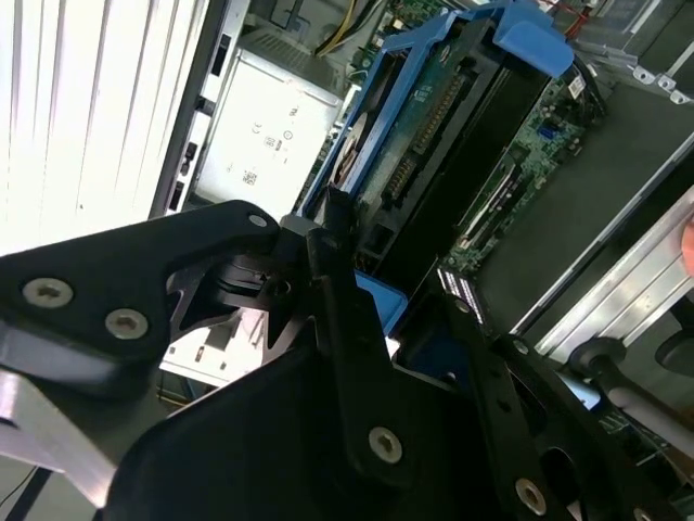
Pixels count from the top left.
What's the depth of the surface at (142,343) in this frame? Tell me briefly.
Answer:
Depth: 6.6 cm.
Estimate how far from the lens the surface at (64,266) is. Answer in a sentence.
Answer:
That's 7.0 cm.
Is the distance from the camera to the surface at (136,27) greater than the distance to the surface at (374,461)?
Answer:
yes
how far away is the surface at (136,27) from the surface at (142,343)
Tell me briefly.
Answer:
Close to 46.9 cm.
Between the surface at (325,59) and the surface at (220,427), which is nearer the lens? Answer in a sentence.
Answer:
The closer one is the surface at (220,427).
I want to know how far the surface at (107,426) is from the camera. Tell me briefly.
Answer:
Somewhere near 6.2 cm.
